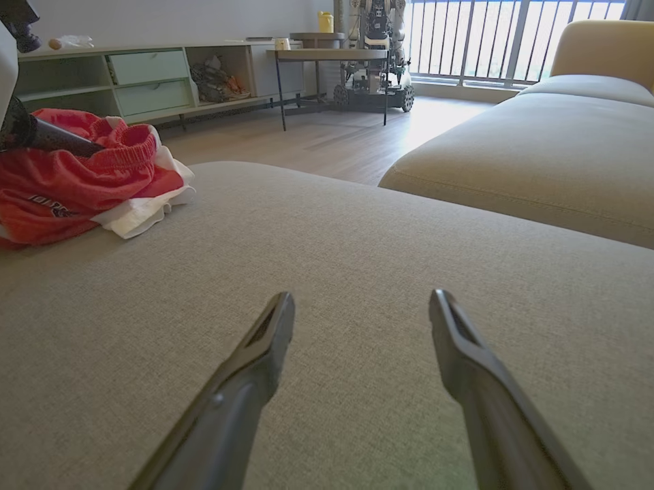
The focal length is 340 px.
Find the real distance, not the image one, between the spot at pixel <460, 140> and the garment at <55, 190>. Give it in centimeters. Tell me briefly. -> About 61.5 centimetres.
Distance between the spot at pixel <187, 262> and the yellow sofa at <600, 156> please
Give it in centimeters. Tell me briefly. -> 63.6 centimetres or so.
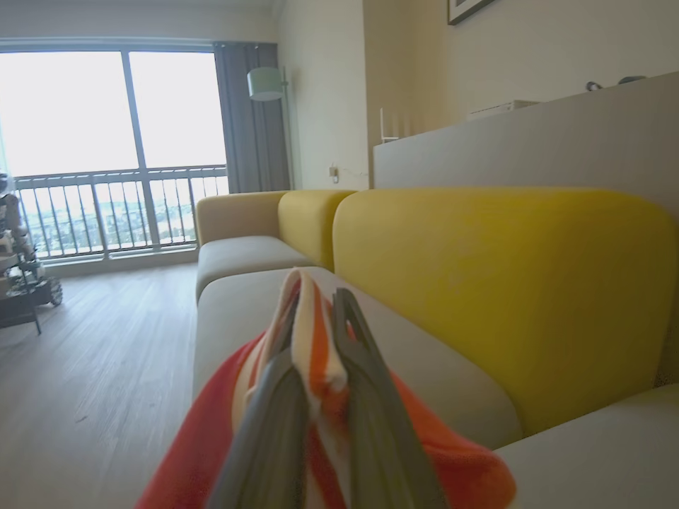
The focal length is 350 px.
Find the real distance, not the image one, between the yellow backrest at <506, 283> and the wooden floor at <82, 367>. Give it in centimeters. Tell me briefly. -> About 172.5 centimetres.
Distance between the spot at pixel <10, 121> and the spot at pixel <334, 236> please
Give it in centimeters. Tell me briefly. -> 357.4 centimetres or so.
